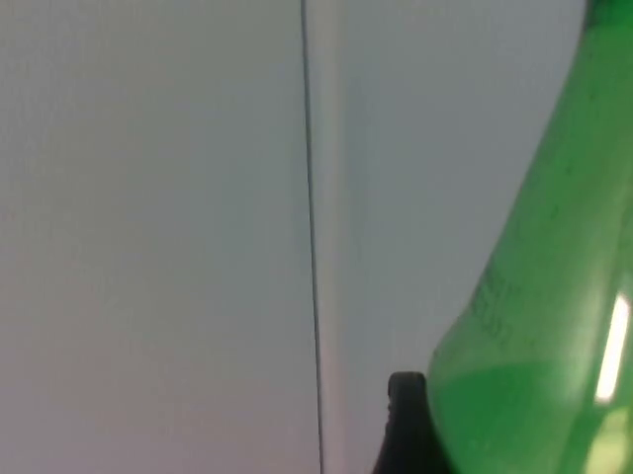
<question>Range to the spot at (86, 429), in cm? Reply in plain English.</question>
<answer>About 29.8 centimeters from the camera.</answer>
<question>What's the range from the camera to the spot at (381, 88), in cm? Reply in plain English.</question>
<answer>33.2 centimeters, roughly.</answer>
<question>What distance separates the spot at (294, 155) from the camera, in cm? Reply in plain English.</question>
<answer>Around 31.8 centimeters.</answer>
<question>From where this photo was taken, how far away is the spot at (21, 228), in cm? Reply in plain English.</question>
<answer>The spot at (21, 228) sits about 26.3 centimeters away.</answer>
